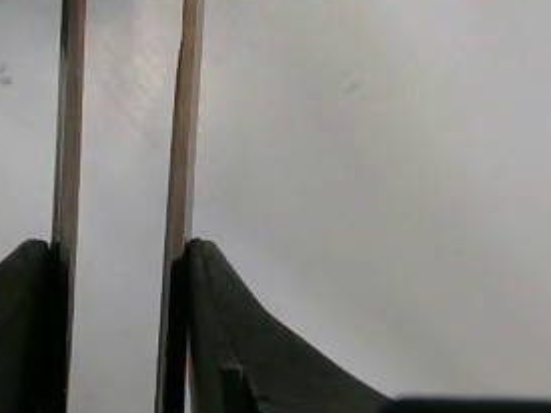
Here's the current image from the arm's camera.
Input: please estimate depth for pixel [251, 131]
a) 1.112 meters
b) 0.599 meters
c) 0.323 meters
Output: c) 0.323 meters
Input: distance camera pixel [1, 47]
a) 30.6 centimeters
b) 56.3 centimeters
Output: a) 30.6 centimeters
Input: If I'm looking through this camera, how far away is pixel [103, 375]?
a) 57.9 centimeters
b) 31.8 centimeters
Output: b) 31.8 centimeters
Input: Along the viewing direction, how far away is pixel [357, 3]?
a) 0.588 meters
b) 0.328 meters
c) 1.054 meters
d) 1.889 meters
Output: b) 0.328 meters
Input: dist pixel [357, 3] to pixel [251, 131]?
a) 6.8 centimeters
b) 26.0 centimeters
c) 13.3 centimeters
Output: a) 6.8 centimeters
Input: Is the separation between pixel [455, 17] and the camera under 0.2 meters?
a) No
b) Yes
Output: a) No
